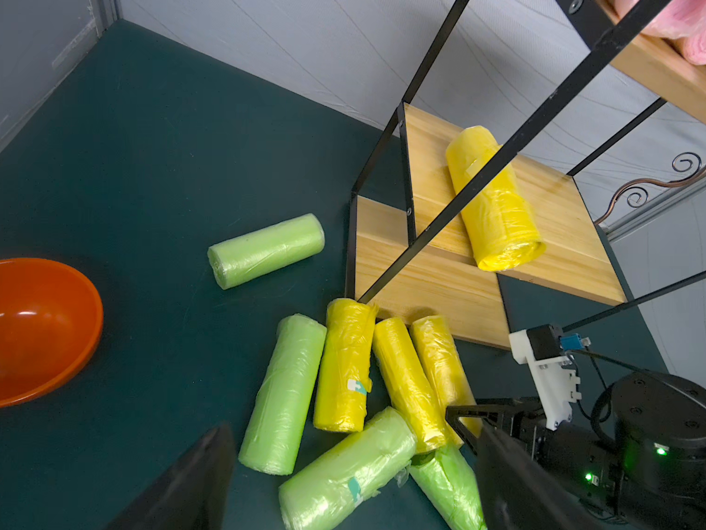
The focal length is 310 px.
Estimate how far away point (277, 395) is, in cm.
30.3
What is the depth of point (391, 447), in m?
0.31
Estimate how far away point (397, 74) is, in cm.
57.5
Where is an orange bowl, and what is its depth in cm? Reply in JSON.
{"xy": [8, 325], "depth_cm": 26.3}
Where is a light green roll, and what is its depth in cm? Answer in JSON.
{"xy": [256, 253], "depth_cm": 36.2}
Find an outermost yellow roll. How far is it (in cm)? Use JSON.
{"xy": [498, 220], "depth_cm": 27.0}
